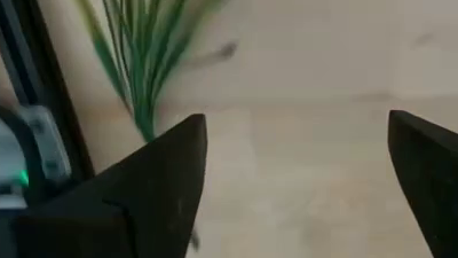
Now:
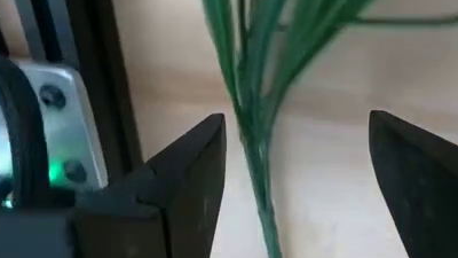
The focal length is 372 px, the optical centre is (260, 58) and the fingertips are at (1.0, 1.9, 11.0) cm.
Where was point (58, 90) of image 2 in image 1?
[39, 121]
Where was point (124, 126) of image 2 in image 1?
[75, 136]
